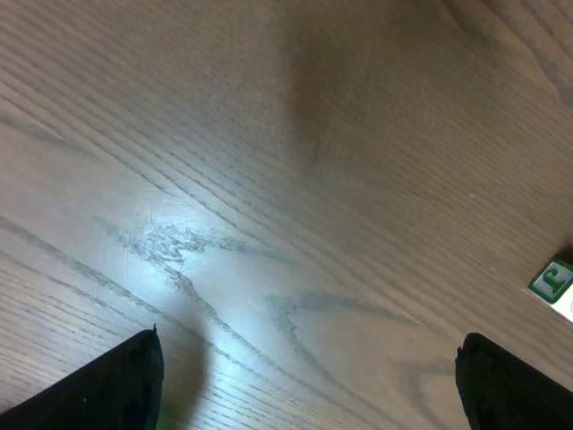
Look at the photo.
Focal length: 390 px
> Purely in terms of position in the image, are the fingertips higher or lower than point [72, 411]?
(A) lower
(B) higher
B
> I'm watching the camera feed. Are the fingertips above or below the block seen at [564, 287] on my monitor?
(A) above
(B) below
B
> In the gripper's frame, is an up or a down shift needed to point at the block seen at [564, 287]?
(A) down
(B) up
A
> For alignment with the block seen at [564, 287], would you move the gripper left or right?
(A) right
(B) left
A
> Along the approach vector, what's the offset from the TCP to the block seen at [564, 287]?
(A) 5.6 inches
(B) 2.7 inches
A
